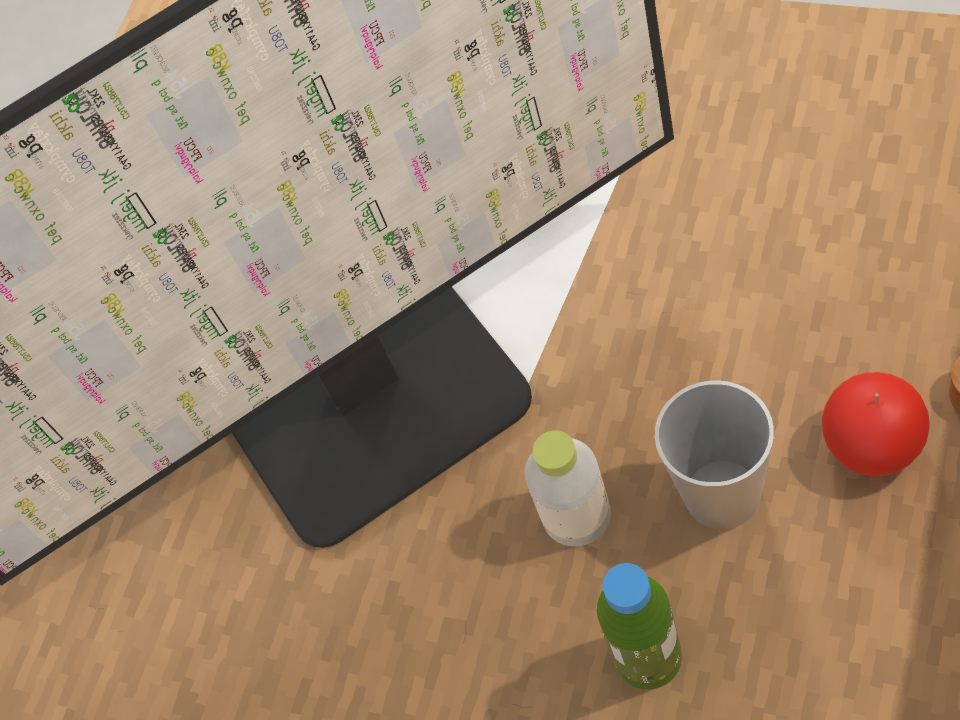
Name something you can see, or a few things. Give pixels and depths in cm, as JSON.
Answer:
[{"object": "bottle", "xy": [567, 489], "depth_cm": 109.7}, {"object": "monitor", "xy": [290, 243], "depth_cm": 104.9}]

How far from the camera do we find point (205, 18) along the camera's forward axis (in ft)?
2.85

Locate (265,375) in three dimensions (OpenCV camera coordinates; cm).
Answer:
(-15.9, 1.1, 113.9)

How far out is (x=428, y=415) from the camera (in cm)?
123.9

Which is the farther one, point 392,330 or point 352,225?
point 392,330

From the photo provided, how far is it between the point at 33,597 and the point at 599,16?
2.100 ft

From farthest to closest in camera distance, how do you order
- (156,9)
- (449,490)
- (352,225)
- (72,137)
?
(156,9), (449,490), (352,225), (72,137)

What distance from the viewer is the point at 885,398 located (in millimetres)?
1103

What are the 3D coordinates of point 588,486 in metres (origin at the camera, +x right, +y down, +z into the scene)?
(0.078, 0.091, 1.103)

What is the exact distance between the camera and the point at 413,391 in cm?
125.3

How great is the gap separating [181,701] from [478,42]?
54.3 centimetres

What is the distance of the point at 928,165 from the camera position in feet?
4.18

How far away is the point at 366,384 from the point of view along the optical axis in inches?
48.86

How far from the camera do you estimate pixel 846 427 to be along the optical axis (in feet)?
3.63

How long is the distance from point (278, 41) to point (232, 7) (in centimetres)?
4.5

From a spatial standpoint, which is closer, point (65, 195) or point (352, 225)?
point (65, 195)

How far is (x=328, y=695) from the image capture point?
1150mm

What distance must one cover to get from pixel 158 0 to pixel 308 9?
692 mm
